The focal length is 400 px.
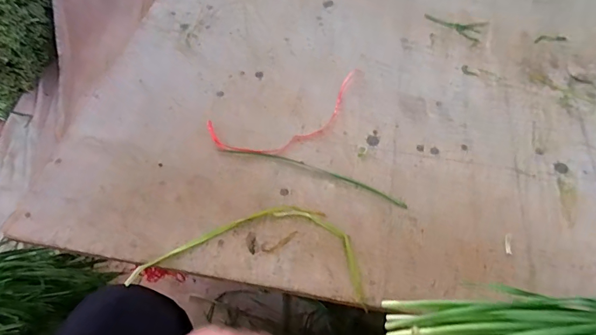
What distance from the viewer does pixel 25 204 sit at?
19.29 inches

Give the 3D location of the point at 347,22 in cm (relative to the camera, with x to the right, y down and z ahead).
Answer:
(8.5, -24.9, 69.1)

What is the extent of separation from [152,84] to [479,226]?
496 mm

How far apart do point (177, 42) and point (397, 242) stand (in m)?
0.471

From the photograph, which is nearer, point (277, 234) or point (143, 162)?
point (277, 234)

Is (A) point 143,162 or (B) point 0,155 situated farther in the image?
(B) point 0,155

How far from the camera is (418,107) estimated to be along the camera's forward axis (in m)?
0.578

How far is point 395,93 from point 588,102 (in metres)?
0.272

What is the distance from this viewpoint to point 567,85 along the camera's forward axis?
593 mm

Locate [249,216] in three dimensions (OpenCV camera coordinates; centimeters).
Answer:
(-5.8, 5.9, 48.0)

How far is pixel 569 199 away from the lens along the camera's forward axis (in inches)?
19.17

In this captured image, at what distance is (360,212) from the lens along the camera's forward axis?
482 millimetres

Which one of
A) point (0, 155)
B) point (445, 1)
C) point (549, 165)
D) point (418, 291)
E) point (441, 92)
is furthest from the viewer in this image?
point (0, 155)

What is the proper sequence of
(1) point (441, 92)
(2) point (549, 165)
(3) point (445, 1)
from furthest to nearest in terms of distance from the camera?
(3) point (445, 1) → (1) point (441, 92) → (2) point (549, 165)

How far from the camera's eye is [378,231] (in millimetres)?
468

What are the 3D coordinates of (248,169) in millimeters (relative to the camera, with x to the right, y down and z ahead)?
(-64, 3, 518)

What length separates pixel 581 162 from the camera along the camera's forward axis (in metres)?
0.513

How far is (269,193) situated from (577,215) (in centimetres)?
36.8

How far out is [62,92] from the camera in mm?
1105

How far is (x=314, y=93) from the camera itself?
0.594m

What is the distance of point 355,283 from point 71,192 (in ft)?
1.210

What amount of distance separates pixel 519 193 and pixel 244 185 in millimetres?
340

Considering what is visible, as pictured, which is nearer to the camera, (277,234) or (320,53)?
(277,234)
